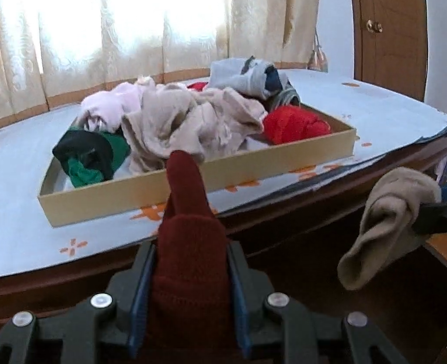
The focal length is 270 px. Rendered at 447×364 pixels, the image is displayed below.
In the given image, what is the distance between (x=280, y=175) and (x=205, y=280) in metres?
0.155

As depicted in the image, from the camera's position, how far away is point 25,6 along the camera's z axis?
1.250ft

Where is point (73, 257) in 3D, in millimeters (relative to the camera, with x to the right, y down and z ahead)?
(-96, 50, 149)

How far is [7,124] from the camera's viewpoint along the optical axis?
0.507 m

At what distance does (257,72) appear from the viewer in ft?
0.909

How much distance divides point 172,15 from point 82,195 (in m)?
0.580

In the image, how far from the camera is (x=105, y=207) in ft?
0.612

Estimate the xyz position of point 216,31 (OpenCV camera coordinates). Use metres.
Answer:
(-0.009, -0.407, 0.643)

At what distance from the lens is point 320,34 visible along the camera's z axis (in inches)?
32.43

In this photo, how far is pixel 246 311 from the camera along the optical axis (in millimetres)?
72

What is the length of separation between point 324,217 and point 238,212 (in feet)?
0.333

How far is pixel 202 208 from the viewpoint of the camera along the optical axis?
0.113m

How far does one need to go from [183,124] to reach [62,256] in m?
0.127

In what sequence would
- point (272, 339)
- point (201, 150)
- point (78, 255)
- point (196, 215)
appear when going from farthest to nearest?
point (201, 150) > point (78, 255) > point (196, 215) > point (272, 339)

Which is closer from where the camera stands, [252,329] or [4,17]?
[252,329]

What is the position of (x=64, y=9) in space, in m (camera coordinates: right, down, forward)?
(-0.350, -0.401, 0.436)

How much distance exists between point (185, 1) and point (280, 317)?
0.705m

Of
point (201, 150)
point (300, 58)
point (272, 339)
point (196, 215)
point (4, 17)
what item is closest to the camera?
point (272, 339)

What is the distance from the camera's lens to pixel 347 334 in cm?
6.1

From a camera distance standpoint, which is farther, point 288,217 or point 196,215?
point 288,217

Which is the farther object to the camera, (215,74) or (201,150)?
(215,74)

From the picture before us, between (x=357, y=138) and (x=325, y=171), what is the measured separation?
105mm

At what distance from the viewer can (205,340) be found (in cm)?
8.3
